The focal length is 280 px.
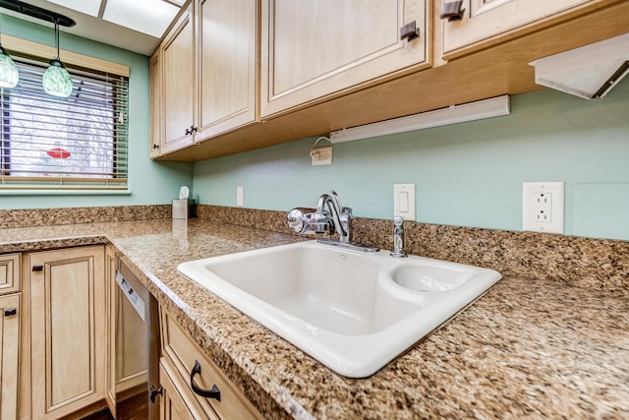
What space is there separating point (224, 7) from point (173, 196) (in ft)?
4.55

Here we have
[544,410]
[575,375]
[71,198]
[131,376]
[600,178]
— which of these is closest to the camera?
[544,410]

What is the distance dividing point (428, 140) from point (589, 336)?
59 cm

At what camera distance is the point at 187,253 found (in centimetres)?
88

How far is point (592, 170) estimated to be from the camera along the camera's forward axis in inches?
23.0

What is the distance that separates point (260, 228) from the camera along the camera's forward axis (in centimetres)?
146

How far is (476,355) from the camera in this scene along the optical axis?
336mm

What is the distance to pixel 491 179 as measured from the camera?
717 mm

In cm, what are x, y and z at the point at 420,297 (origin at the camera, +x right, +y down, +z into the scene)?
(19, 16, 51)

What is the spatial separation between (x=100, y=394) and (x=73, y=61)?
1.79 meters

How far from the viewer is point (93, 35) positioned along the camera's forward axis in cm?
163

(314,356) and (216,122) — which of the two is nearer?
(314,356)

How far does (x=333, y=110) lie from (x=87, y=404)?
5.58 feet

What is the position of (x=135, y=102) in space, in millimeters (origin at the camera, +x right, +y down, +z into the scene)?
(-1195, -714, 1869)

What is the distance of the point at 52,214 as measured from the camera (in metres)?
1.60

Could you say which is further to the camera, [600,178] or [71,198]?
[71,198]

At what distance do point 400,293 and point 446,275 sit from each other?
0.21 meters

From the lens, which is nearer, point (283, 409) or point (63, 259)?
point (283, 409)

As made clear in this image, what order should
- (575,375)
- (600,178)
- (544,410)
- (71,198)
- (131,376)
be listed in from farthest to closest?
1. (71,198)
2. (131,376)
3. (600,178)
4. (575,375)
5. (544,410)

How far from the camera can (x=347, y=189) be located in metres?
1.06

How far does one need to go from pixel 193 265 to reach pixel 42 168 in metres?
1.58

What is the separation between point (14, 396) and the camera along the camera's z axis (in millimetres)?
1138

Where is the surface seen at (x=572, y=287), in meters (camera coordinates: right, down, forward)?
(0.53, 0.16, 0.57)
